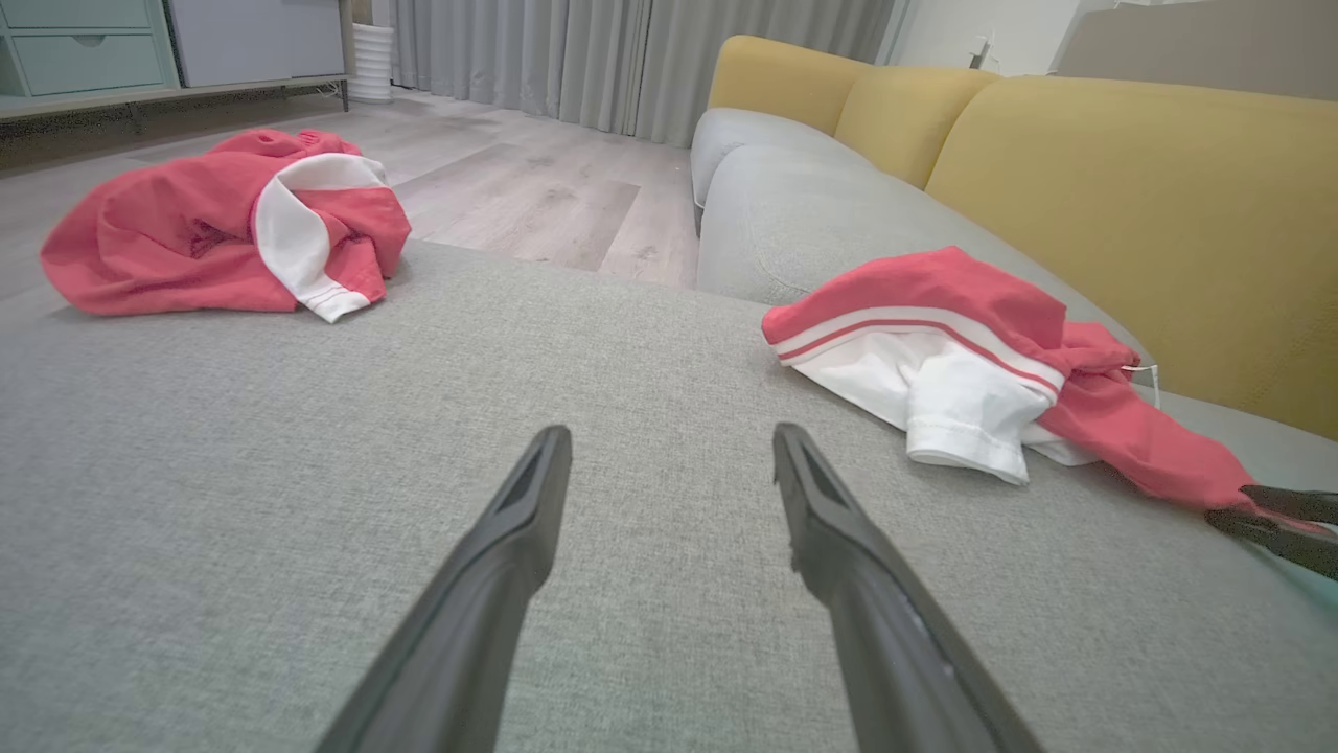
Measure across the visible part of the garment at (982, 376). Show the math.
Actual size ~ 22.0 cm
Endpoints: (827, 284), (1202, 508)
Apparent size = sqrt((1202 - 827)**2 + (508 - 284)**2) = 437 px
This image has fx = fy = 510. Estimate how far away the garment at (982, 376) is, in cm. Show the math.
Distance from the camera = focal length * actual size / apparent size = 510 * 22.0 / 437 = 25.7 cm
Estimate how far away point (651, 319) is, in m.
0.33
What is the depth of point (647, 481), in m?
0.20
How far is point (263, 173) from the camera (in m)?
0.26
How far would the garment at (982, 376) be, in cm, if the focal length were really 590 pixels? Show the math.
Distance from the camera = focal length * actual size / apparent size = 590 * 22.0 / 437 = 29.7 cm
